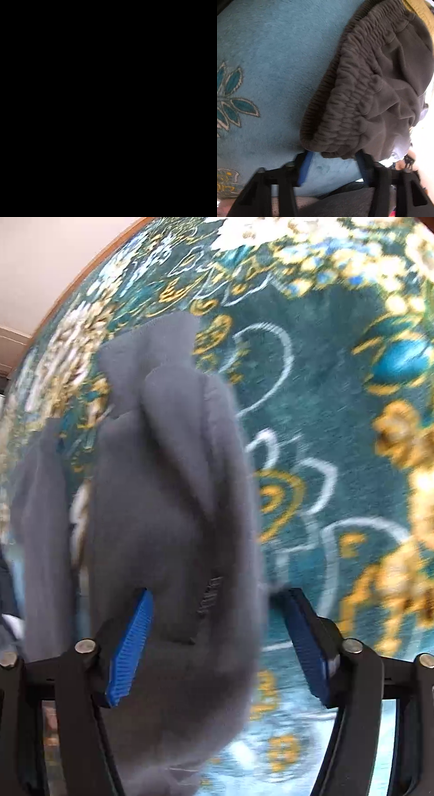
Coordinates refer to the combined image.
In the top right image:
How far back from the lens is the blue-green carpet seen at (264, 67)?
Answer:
2.4 in
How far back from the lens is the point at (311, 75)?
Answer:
3.3 in
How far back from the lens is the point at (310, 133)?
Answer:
3.8 in
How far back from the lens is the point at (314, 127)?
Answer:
3.8 in
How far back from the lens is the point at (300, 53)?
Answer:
2.8 in
